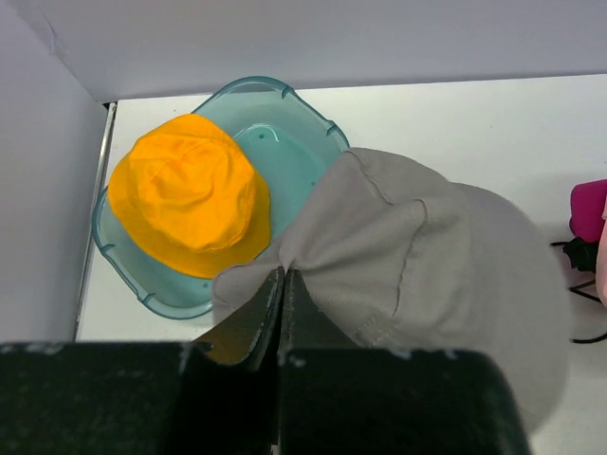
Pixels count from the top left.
(1) Give me the depth of the spot at pixel (16, 16). Give it in millimetres. No need to be exact.
Solution: 520 millimetres
(2) What's the range from the camera to the magenta cap located at (588, 209)? Give it in millimetres. No need to be exact.
Solution: 382 millimetres
(3) Estimate how far from the lens the yellow-orange bucket hat located at (188, 195) is. Give it in millimetres. No need to be exact.
Solution: 472 millimetres
(4) The spot at pixel (324, 55) or the spot at pixel (226, 181), farther from camera?
Solution: the spot at pixel (324, 55)
(5) what is distance between the yellow-orange bucket hat located at (188, 195) and the teal tub located at (285, 114)
Give it in millimetres. No need to be exact.
Solution: 226 millimetres
(6) Where along the depth axis is the spot at pixel (87, 102), counting from the camera? Give it in millimetres. No need to be exact.
Solution: 677 millimetres
